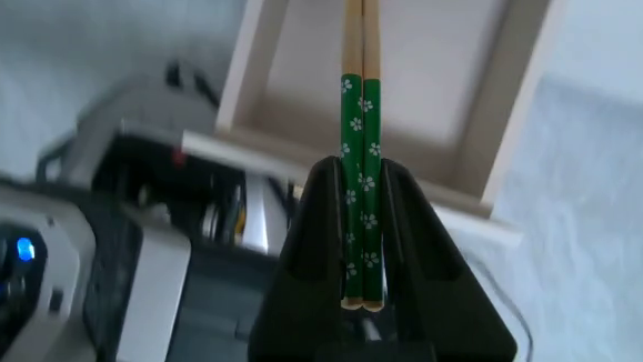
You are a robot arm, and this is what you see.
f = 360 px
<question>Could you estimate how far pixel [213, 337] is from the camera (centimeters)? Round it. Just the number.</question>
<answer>39</answer>
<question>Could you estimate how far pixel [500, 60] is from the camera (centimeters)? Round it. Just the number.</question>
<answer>51</answer>
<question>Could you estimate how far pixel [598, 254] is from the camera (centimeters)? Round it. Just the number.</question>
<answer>93</answer>
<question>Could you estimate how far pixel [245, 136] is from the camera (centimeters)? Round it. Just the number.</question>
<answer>46</answer>
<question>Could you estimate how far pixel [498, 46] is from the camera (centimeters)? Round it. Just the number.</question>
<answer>53</answer>
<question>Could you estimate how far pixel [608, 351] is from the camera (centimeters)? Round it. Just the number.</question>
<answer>99</answer>
